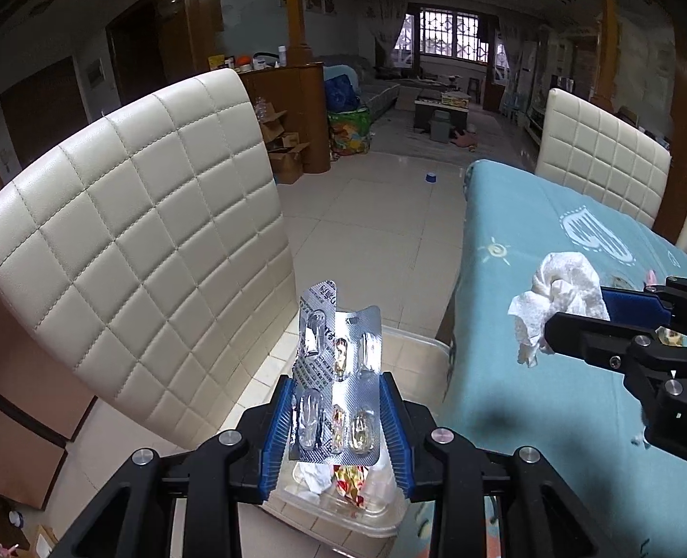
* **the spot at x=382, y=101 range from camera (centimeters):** 326.2
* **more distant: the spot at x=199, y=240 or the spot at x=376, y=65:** spot at x=376, y=65
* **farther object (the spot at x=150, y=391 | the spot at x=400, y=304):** spot at x=400, y=304
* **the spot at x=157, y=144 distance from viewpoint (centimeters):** 25.9
